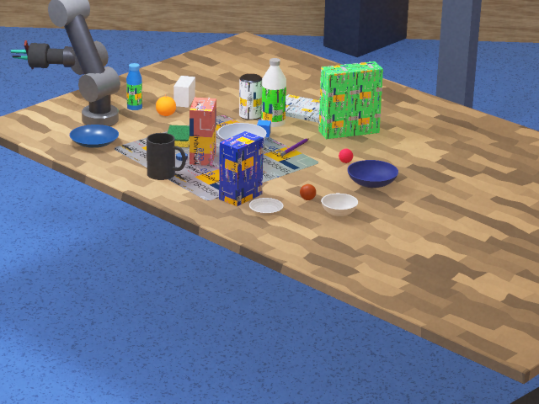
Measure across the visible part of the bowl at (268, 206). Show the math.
Actual size ≈ 8.4 cm
Edge pixels: (249, 206), (282, 206)
Apparent size = 282 − 249 = 33 px
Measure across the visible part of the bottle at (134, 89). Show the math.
Actual size ≈ 13.9 cm
Edge pixels: (134, 63), (134, 109)
Apparent size = 109 − 63 = 46 px
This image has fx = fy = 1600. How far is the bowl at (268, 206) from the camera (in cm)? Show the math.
Distance = focal length × actual size / apparent size = 1600 × 8.4 / 33 = 407.3 cm
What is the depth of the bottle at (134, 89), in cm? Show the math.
Distance = focal length × actual size / apparent size = 1600 × 13.9 / 46 = 483.5 cm
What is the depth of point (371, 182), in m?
4.19
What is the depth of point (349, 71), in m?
4.45
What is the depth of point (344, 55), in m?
6.82
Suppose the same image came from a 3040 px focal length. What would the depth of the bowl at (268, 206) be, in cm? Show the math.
Distance = focal length × actual size / apparent size = 3040 × 8.4 / 33 = 773.8 cm
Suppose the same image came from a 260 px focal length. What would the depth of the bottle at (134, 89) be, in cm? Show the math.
Distance = focal length × actual size / apparent size = 260 × 13.9 / 46 = 78.6 cm
